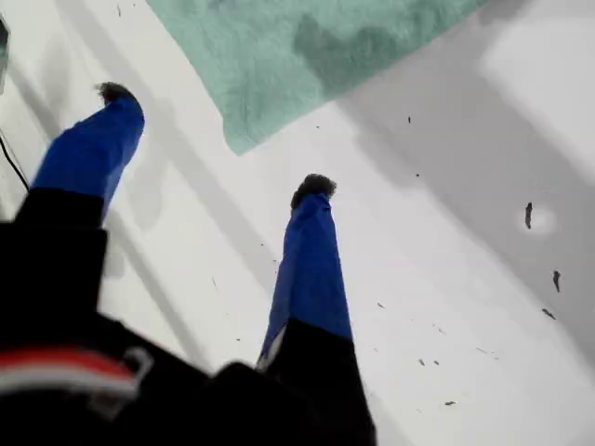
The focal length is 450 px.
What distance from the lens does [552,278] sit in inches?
7.99

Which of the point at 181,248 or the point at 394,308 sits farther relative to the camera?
the point at 181,248

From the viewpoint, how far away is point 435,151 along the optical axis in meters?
0.216

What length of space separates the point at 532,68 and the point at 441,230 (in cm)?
8.3

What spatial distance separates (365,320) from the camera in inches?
10.96

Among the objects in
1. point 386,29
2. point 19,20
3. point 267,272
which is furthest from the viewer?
point 19,20

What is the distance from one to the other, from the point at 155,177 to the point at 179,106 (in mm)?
78

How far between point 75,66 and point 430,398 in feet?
1.373

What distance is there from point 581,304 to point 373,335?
0.379 feet

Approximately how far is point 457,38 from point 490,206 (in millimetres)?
75

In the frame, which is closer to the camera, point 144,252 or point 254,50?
point 254,50

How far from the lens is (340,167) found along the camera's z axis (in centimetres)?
25.5

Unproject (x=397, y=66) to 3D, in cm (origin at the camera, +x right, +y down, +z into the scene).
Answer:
(4.8, -7.4, 21.5)

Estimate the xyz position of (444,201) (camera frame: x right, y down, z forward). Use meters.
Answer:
(0.073, -0.011, 0.222)

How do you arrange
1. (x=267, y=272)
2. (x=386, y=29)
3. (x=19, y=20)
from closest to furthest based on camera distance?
(x=386, y=29) < (x=267, y=272) < (x=19, y=20)

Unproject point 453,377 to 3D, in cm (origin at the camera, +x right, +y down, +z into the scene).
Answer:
(8.8, 8.6, 25.5)

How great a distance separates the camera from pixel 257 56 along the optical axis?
0.275 metres

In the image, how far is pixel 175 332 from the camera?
1.490 ft

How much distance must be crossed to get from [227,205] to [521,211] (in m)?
0.205

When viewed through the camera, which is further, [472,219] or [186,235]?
[186,235]

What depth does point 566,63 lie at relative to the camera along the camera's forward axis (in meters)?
0.170

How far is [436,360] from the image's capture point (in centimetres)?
25.7

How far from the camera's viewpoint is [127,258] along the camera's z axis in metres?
0.475
